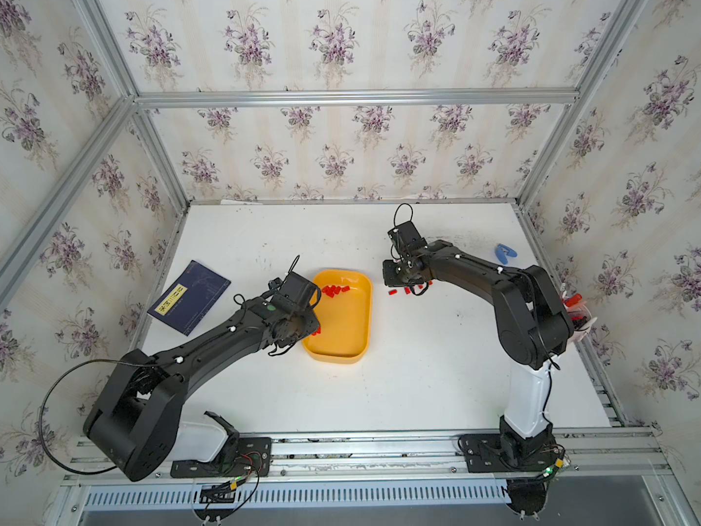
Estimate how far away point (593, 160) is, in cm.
96.5
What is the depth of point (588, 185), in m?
0.975
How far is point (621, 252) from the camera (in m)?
0.882
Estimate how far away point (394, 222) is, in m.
0.807
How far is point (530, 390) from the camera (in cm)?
58.0
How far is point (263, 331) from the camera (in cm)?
58.2
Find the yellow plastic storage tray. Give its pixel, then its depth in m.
(345, 336), 0.912 m
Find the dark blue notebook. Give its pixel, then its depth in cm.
(192, 296), 98.2 cm
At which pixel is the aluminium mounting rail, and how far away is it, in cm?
(601, 454), 76.3 cm
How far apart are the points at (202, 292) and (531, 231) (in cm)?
106.7
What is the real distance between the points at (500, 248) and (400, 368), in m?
0.491
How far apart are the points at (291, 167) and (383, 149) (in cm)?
30.3
